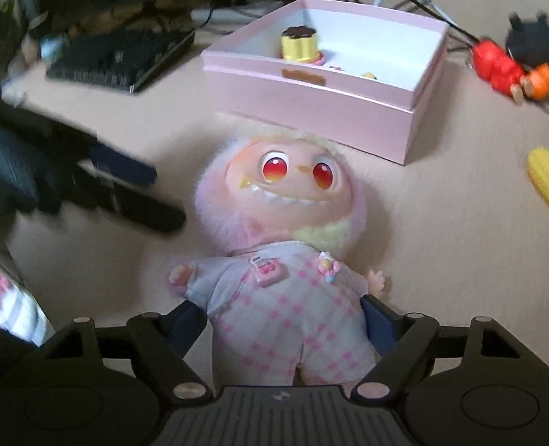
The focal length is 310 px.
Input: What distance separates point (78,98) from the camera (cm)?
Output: 41.5 cm
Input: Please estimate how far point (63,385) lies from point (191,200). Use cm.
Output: 19.8 cm
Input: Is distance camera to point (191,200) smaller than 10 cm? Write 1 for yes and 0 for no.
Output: 0
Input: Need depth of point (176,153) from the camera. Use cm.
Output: 27.7 cm
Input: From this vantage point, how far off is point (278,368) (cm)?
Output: 10.9 cm
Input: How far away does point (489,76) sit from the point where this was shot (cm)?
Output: 28.6 cm
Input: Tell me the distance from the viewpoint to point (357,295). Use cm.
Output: 12.7 cm
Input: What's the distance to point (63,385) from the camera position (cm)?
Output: 4.9 cm
